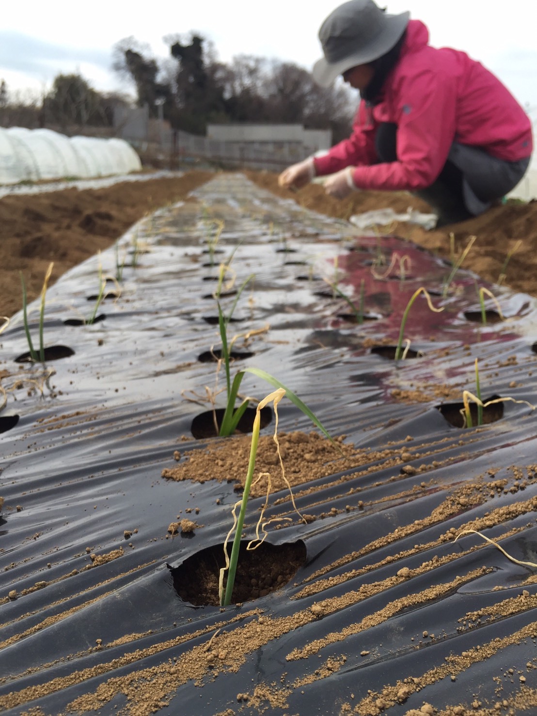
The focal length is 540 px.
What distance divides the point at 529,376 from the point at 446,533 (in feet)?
3.21

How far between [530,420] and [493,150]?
317 centimetres

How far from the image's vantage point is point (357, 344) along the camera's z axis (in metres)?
2.27

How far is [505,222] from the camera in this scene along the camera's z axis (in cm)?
449

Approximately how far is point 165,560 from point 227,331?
61.1 inches

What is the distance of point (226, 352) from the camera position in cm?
148

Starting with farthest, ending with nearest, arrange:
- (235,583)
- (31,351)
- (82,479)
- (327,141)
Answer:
1. (327,141)
2. (31,351)
3. (82,479)
4. (235,583)

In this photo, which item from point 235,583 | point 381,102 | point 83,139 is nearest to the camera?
point 235,583

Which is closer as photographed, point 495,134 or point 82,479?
point 82,479

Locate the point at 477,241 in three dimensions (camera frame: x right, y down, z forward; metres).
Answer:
(1.71, -0.96, 4.43)

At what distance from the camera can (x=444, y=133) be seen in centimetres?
345

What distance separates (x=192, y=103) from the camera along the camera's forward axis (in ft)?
142

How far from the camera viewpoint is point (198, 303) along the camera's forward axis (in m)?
2.99

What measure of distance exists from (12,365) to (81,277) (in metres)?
1.64

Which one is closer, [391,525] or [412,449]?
[391,525]

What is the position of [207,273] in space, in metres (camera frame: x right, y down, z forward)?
(-0.42, -0.57, 3.70)

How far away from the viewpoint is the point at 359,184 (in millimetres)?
3670

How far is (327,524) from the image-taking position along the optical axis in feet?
3.69

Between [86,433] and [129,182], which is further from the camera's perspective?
[129,182]

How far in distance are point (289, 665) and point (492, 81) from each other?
395cm

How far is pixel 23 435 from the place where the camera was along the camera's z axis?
1580mm

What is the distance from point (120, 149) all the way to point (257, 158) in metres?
18.1

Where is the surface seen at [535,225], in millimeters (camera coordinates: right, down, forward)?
(2103, -1041, 4270)
